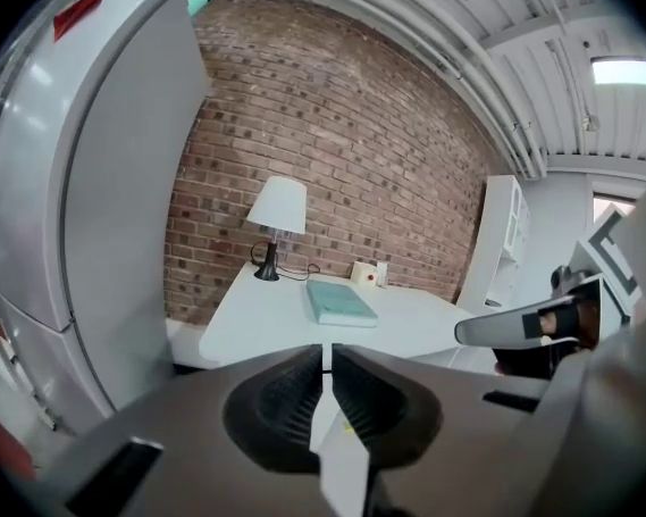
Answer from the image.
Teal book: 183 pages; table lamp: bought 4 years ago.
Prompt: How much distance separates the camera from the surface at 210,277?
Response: 69.5 centimeters

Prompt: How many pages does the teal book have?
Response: 183 pages

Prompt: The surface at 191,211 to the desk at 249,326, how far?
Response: 61.5 centimeters

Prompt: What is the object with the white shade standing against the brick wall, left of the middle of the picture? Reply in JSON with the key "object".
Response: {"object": "table lamp"}

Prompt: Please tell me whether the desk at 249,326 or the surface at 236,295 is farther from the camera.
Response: The surface at 236,295

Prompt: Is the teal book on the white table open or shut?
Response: Shut

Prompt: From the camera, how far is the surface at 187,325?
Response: 68.9 centimeters

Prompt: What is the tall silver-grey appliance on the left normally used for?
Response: Keeping food cold

